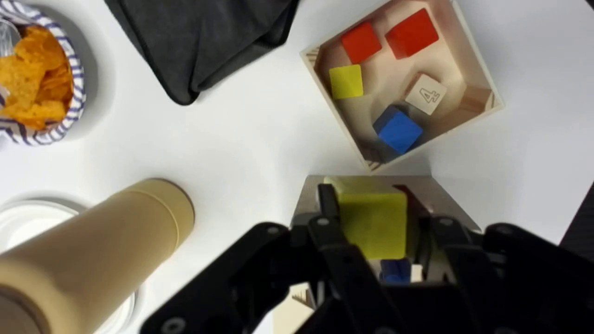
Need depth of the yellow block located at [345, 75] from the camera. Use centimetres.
The camera is 32.8 centimetres from the yellow block located at [345, 75].
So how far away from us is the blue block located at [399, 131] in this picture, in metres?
Looks like 0.308 metres.
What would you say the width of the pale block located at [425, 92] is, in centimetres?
About 3.3 centimetres, judging by the image.
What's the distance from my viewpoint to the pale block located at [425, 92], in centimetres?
Looks like 32.9 centimetres.
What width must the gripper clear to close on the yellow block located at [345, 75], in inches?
1.2 inches, roughly.
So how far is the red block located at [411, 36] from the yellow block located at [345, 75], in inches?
About 2.7 inches.
